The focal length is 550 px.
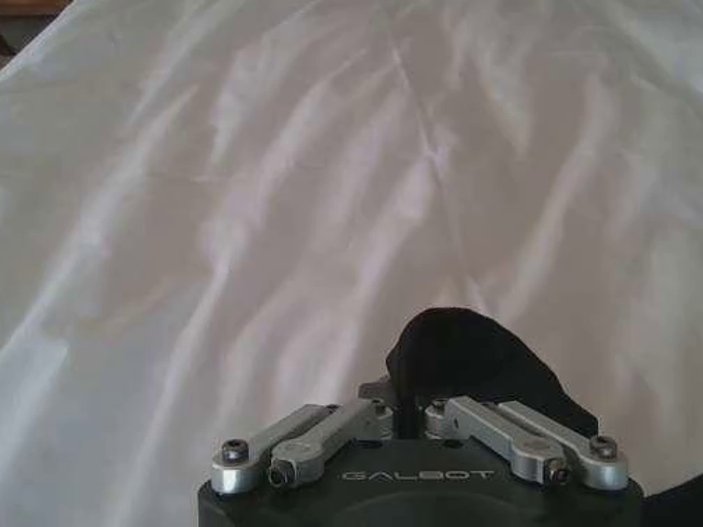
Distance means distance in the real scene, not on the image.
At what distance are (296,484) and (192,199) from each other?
37.9 cm

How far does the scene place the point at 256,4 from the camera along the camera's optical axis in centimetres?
84.7

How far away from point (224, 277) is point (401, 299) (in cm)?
12.8

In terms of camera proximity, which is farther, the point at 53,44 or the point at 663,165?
the point at 53,44

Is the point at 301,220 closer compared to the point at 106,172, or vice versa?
the point at 301,220

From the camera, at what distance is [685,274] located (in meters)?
0.41

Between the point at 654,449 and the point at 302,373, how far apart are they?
0.671 feet

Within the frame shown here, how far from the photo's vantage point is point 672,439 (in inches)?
11.91

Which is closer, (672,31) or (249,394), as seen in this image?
(249,394)

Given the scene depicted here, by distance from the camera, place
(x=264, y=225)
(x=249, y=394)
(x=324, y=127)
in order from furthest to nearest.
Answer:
(x=324, y=127), (x=264, y=225), (x=249, y=394)

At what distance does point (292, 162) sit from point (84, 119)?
9.09 inches

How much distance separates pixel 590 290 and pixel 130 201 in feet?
1.21

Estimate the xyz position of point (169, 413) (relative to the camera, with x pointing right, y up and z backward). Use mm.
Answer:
(-103, -85, -316)

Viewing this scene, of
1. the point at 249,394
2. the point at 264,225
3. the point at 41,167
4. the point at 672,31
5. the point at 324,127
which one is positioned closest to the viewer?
the point at 249,394

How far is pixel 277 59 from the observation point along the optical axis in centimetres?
69.2

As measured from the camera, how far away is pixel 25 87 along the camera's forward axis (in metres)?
0.60

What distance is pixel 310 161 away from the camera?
20.27 inches

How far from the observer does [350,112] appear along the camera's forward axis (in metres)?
0.58

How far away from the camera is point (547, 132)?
573mm

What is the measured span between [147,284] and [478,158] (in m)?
0.32

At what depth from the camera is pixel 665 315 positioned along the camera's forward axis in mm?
374

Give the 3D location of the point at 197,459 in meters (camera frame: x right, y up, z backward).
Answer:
(-0.082, -0.105, -0.297)

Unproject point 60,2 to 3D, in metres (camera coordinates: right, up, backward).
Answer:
(-0.557, 0.502, -1.072)
